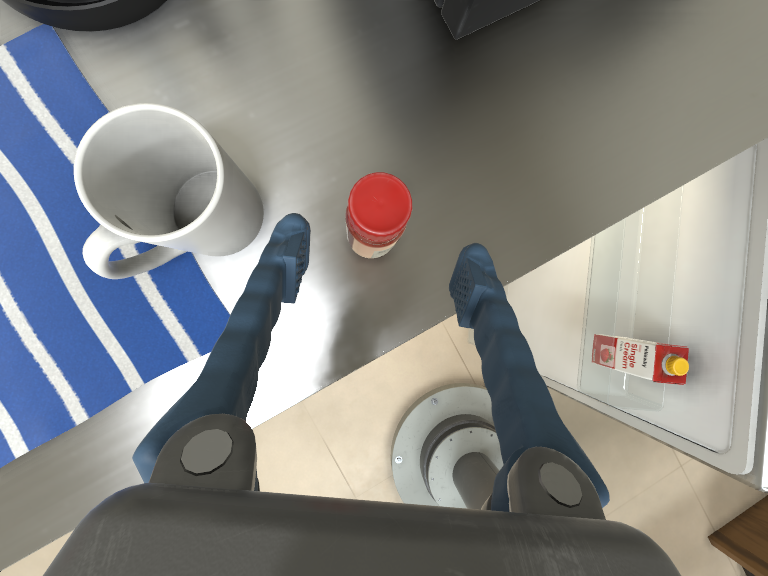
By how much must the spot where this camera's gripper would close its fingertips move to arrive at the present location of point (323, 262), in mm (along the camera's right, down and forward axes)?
(-54, -6, 107)

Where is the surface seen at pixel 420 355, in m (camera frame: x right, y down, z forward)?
(0.139, 0.258, 1.213)

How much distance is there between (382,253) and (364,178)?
0.080 m

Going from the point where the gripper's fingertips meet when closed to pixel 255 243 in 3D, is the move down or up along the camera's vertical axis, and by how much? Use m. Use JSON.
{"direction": "up", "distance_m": 0.022}

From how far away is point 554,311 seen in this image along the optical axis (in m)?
0.829

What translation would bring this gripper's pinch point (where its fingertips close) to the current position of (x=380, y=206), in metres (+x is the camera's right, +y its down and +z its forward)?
(-0.002, -0.030, 0.009)

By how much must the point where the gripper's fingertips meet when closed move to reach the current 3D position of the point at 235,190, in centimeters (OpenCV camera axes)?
(-9.5, -4.5, 2.8)

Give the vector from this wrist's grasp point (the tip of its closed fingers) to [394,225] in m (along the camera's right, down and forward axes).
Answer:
(0.006, -0.019, 0.010)

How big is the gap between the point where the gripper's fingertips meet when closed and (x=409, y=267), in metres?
0.117

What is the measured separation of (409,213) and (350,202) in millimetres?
35

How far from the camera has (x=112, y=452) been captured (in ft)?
0.868

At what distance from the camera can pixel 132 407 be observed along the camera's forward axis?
26.6 centimetres

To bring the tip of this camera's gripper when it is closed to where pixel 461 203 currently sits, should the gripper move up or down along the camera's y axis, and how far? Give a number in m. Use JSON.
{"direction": "up", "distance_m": 0.062}

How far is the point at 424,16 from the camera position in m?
0.295

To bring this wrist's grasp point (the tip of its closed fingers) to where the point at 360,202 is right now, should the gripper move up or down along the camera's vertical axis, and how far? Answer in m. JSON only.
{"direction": "up", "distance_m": 0.032}

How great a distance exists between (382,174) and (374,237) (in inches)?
1.44

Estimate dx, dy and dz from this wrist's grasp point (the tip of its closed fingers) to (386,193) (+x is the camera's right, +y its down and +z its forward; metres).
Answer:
(0.002, -0.038, 0.009)

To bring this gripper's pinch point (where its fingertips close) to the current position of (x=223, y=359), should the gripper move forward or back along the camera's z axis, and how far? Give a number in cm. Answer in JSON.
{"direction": "back", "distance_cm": 8.9}

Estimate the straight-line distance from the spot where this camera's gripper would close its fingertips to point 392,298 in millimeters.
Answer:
116

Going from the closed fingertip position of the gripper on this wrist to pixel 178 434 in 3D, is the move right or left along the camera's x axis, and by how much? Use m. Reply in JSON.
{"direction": "left", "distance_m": 0.042}
